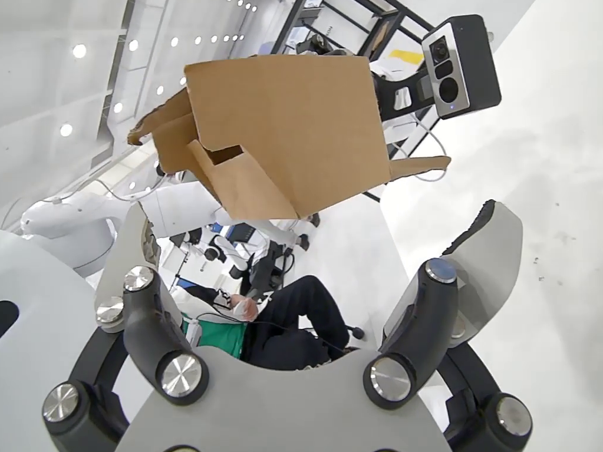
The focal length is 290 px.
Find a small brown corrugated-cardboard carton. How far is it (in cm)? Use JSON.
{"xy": [281, 136], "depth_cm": 13.3}
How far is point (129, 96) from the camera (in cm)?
453.1
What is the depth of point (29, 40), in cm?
280.7
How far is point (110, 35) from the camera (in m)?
3.710
